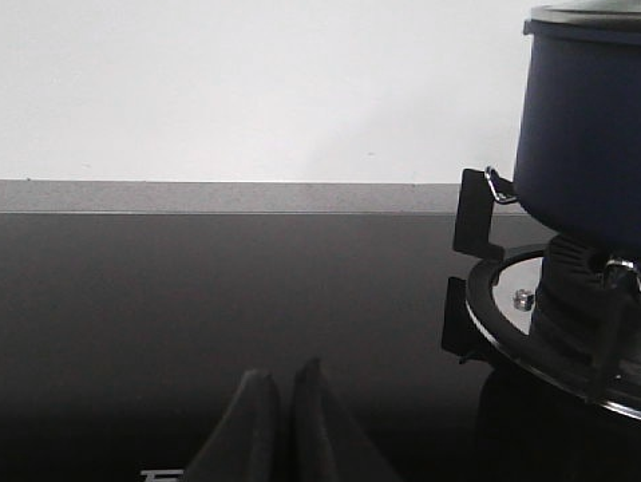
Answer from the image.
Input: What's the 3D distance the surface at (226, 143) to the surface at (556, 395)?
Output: approximately 13.6 inches
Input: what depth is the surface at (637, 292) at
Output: approximately 10.9 inches
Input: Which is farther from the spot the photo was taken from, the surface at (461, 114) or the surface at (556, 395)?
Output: the surface at (461, 114)
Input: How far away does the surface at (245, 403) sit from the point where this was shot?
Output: approximately 3.8 inches
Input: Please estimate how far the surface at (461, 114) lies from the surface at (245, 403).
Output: approximately 19.6 inches
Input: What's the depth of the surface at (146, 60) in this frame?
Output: approximately 20.3 inches
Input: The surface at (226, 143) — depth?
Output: approximately 21.6 inches
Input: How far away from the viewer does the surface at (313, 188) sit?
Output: approximately 21.7 inches
